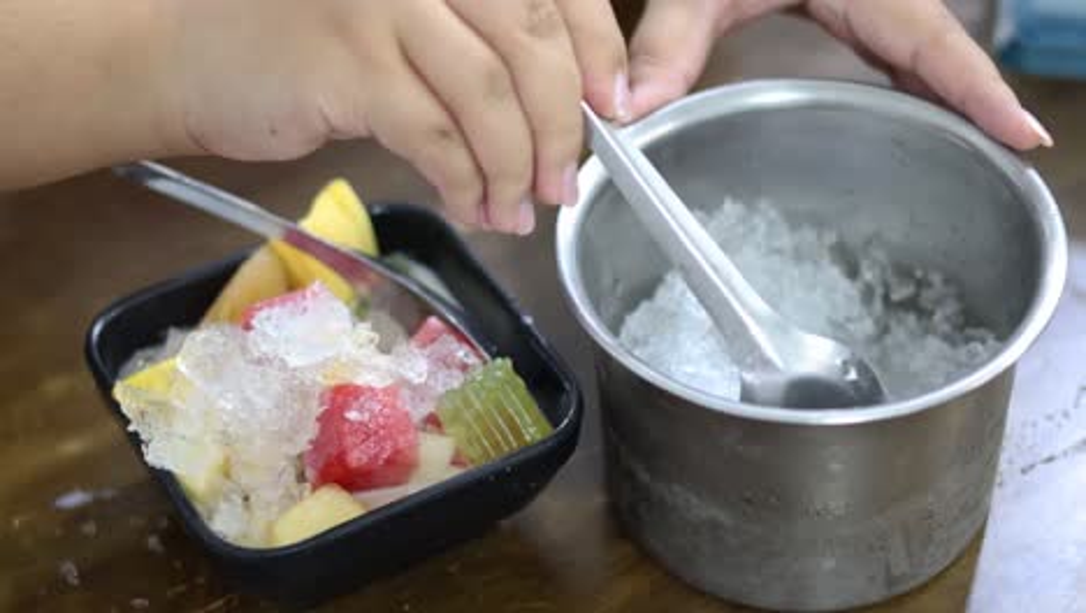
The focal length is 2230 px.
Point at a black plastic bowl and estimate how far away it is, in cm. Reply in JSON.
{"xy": [393, 521], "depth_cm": 56.2}
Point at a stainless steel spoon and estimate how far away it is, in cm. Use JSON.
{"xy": [332, 256], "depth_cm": 64.2}
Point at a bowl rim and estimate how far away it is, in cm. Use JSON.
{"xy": [857, 103], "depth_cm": 61.6}
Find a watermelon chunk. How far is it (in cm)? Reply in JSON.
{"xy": [363, 440], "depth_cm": 57.7}
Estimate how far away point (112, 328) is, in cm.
62.6
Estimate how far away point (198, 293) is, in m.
0.640
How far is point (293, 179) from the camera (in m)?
0.710
